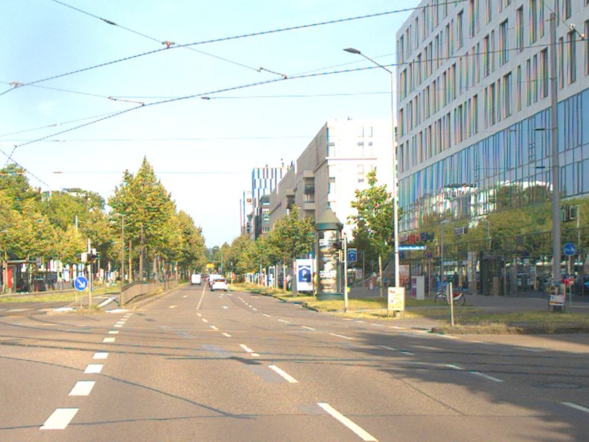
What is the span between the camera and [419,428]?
10694 millimetres

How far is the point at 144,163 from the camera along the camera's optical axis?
251 feet

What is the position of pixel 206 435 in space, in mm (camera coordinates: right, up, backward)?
(-837, -1940, -10031)

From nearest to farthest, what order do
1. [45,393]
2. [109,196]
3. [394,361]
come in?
[45,393], [394,361], [109,196]

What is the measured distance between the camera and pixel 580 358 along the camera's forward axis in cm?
1945

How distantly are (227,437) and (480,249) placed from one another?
7108cm

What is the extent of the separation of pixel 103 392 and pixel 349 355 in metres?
7.51

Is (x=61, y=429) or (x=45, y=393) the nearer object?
(x=61, y=429)

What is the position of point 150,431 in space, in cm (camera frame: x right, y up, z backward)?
(-140, -195, -1025)

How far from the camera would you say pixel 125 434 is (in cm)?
999

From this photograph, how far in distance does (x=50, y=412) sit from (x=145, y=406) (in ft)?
3.67

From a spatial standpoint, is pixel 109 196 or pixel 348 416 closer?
pixel 348 416

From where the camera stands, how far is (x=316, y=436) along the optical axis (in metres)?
9.99

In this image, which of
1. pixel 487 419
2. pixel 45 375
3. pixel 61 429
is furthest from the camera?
pixel 45 375

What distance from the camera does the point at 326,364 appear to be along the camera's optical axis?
17.7 m

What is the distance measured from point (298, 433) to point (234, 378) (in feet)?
16.8

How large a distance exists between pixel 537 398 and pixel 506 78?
204ft

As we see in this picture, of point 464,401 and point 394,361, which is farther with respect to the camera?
point 394,361

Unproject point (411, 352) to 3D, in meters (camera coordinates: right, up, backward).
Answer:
(2.25, -2.44, -20.75)

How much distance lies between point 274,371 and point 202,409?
4.49 metres

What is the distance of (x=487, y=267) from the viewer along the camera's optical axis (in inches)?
3065

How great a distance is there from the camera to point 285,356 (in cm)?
1952

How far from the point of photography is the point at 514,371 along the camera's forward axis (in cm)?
1685
